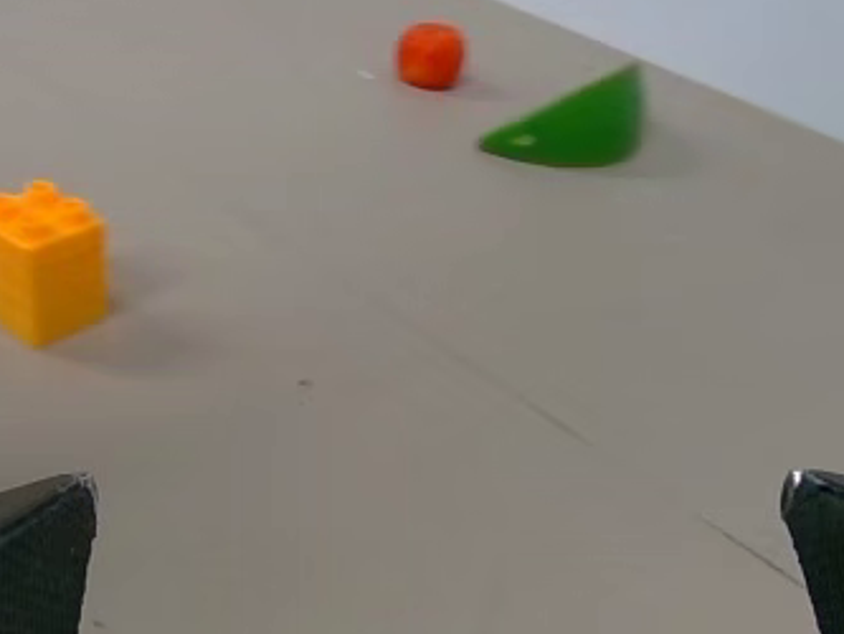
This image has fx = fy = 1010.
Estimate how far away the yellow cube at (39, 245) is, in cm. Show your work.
Actual size ≈ 5.0 cm
Edge pixels: (34, 184), (47, 343)
Size in the image = sqrt((47 - 34)^2 + (343 - 184)^2) = 160 px
Distance = focal length * actual size / size in the image = 1010 * 5.0 / 160 = 31.6 cm
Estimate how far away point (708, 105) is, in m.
0.630
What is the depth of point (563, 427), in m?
0.324
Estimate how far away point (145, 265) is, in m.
0.369
